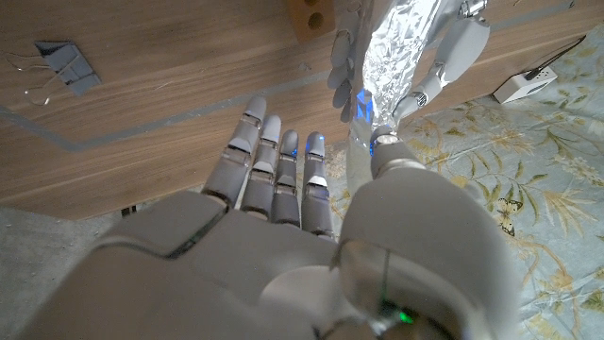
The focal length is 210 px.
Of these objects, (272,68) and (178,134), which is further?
(178,134)

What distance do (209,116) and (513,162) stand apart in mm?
732

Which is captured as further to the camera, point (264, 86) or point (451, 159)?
point (451, 159)

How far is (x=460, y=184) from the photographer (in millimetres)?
527

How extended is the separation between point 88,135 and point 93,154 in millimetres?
54

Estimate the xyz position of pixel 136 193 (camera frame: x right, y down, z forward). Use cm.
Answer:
(-43.4, 3.8, 53.8)

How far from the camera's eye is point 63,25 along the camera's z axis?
22.5cm

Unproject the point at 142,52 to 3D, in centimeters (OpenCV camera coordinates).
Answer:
(-20.9, -14.8, 27.0)

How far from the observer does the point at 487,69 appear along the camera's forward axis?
568 millimetres

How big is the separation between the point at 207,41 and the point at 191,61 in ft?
0.13

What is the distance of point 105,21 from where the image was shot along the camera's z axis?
0.763ft

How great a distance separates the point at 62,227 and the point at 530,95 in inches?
54.05

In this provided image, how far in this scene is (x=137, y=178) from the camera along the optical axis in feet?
1.60

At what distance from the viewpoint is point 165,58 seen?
0.28m

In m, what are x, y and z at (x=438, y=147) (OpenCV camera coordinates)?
(0.368, -0.076, 0.583)

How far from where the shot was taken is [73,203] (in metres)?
0.49

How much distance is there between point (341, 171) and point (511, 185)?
0.41 meters

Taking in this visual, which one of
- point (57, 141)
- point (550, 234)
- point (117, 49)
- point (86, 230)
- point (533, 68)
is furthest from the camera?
point (533, 68)

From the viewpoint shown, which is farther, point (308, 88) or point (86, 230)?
point (86, 230)

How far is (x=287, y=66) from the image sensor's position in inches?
14.09

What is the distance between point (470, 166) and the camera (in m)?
0.55

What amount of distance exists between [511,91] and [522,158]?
241 millimetres

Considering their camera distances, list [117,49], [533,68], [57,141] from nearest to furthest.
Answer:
[117,49], [57,141], [533,68]
